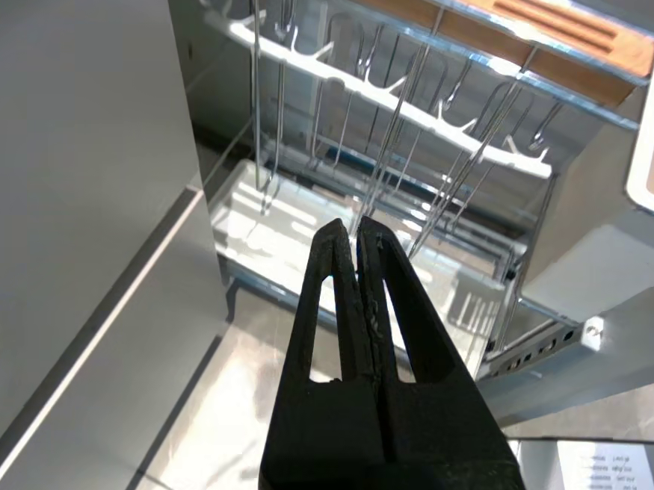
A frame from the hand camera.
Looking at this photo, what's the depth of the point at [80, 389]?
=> About 38.3 cm
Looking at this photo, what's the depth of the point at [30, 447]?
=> About 34.9 cm
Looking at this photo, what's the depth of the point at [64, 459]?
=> About 41.7 cm
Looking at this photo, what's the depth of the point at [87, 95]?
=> About 24.3 cm
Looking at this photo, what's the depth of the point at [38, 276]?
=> About 26.7 cm
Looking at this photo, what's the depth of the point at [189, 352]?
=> About 65.5 cm
